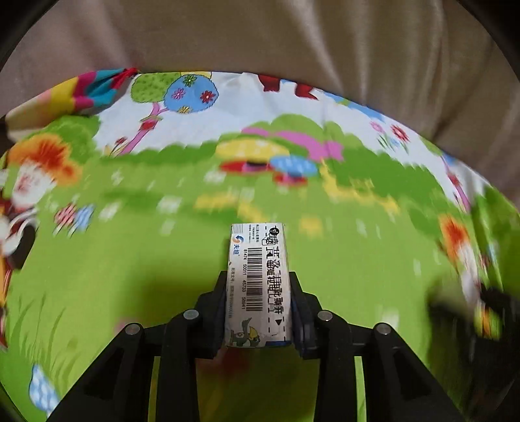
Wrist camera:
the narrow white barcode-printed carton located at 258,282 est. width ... 3.2 centimeters
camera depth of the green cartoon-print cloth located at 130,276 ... 12.0 centimeters
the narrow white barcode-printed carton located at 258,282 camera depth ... 9.7 centimeters
